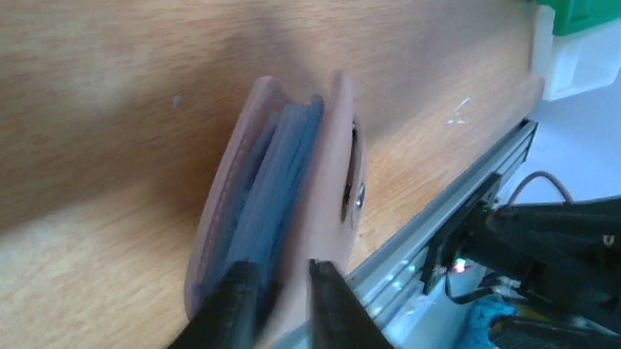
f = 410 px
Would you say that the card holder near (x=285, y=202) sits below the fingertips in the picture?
no

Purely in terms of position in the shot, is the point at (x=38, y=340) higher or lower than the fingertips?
lower

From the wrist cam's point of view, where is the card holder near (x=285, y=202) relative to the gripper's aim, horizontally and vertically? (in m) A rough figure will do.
right by 0.00, up by 0.01

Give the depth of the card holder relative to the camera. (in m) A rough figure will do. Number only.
0.10

